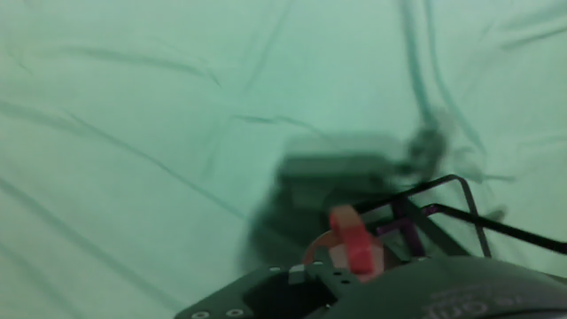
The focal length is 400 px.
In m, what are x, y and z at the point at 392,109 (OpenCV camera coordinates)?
(0.092, -0.046, 0.358)

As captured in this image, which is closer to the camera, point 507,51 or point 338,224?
point 338,224

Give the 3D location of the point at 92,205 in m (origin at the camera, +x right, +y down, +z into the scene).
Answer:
(-0.178, 0.040, 0.365)

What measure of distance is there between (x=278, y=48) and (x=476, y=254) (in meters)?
0.268

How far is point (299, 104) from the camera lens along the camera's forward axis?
1.168ft

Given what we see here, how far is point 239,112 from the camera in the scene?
1.167 feet

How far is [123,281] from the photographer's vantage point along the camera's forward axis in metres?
0.379

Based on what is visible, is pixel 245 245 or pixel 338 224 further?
pixel 245 245

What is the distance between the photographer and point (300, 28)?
1.132 feet

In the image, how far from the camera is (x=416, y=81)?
1.162 feet

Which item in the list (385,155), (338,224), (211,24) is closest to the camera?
(338,224)

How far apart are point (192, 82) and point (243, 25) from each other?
0.217 feet

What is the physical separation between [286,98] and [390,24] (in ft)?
0.358

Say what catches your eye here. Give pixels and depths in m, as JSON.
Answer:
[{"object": "orange handle", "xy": [351, 241], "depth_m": 0.256}]

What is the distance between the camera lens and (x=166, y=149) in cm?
35.9

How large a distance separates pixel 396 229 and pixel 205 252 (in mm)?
181

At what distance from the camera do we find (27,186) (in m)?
0.360

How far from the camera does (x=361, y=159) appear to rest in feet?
1.200
